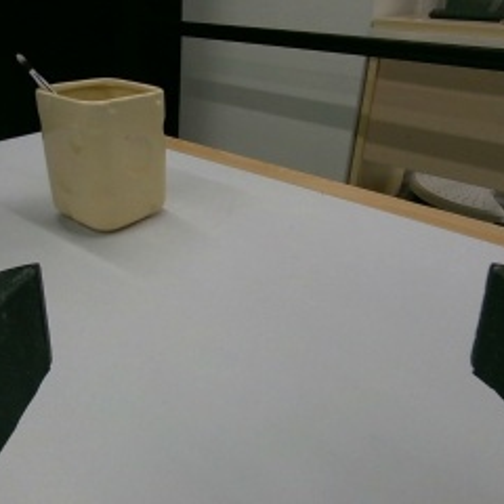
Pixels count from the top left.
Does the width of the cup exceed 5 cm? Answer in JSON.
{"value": true}

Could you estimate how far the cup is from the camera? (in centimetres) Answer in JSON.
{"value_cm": 34.5}

